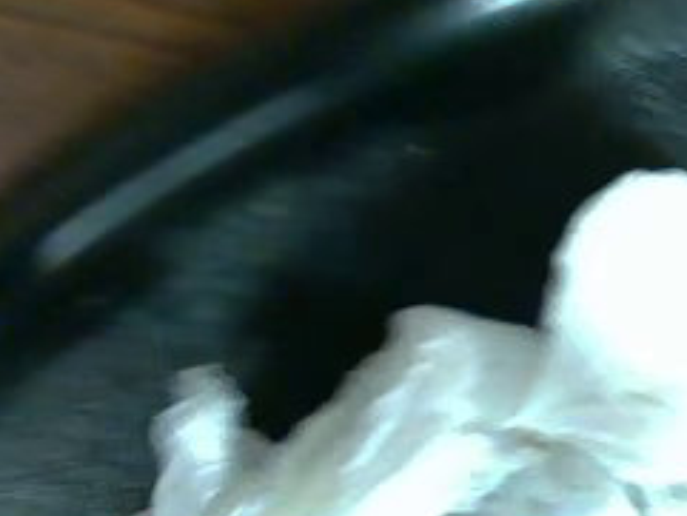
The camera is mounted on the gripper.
I want to know how far the point at 403,66 is from the camera.
A: 5.2 centimeters
B: 9.7 centimeters
B
How far does the camera sit from the point at 525,198?
A: 3.5 centimeters
B: 10.8 centimeters
C: 6.1 centimeters
D: 2.0 centimeters
B
Let me check the distance from the point at 525,198 to the point at 548,126.
0.9 centimeters.
Estimate the camera's range to the point at 494,477.
A: 10.3 centimeters
B: 22.0 centimeters
A
Depth estimate for the point at 183,266, please.
A: 10.7 centimeters
B: 20.5 centimeters
A
If you stretched a string from the point at 494,477 straight to the point at 183,266, how long would it be?
A: 24.5 centimeters
B: 4.2 centimeters
C: 13.7 centimeters
D: 7.6 centimeters
B
Estimate the true distance between the point at 403,66 and the point at 363,186.
1.5 centimeters.
